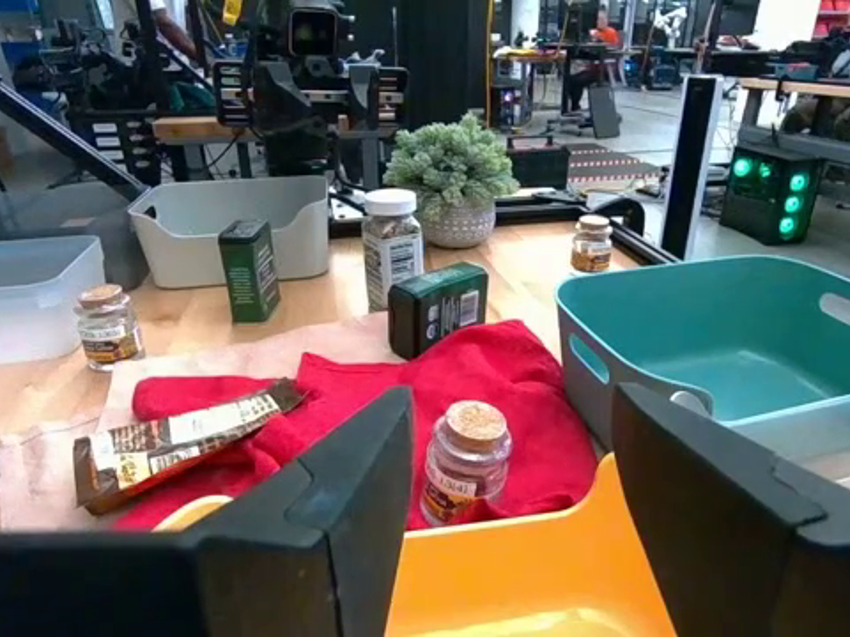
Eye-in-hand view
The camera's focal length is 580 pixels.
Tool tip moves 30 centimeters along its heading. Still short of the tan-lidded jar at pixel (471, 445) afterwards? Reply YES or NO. NO.
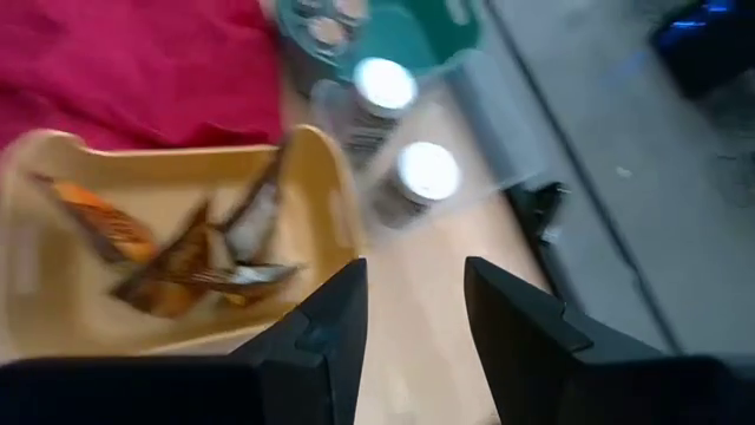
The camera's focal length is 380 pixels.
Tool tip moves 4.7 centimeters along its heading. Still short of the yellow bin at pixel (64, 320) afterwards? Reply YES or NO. YES.
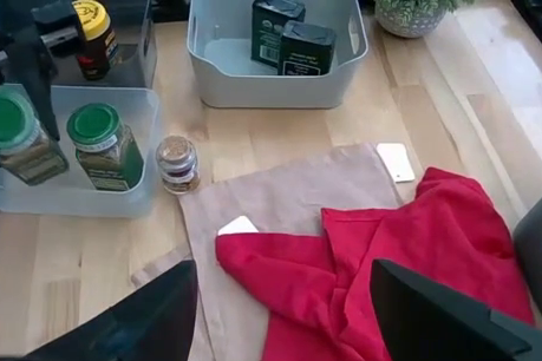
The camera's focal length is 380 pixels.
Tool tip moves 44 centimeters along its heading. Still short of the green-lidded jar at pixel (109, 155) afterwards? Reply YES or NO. NO.
